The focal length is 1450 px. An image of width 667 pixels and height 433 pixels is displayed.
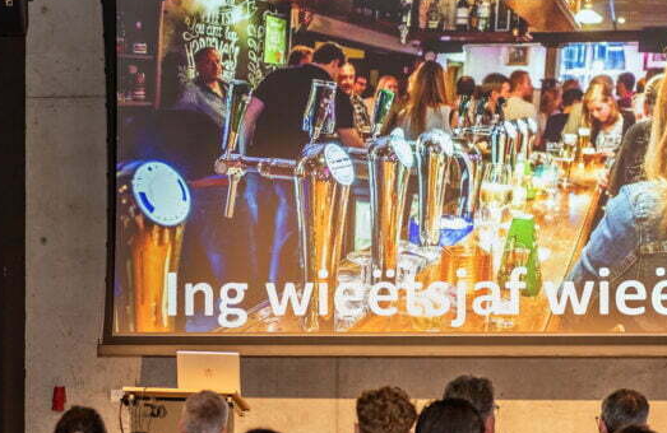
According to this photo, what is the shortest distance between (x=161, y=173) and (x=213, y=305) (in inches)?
31.2

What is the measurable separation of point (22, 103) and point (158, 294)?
5.06 ft

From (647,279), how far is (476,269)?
90 centimetres

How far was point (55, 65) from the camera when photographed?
8.70 m

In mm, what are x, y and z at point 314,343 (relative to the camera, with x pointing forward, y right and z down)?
(7974, -105, 698)

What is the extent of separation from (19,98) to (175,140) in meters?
1.16

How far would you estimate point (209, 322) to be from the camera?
805 cm

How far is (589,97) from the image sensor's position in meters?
7.96

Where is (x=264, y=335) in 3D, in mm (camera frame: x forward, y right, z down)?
(8029, -382, 662)

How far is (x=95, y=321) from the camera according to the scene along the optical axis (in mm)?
8610

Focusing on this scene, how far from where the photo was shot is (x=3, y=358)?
27.4 ft

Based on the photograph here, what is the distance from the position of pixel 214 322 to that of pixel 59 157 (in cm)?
151

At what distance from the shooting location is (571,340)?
25.9 feet

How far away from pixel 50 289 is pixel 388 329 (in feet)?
6.93

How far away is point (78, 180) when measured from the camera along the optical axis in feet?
28.4

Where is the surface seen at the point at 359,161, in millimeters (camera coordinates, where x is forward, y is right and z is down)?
(8028, 139, -305)

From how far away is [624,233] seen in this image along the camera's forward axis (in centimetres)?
788

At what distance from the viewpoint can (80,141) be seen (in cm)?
867
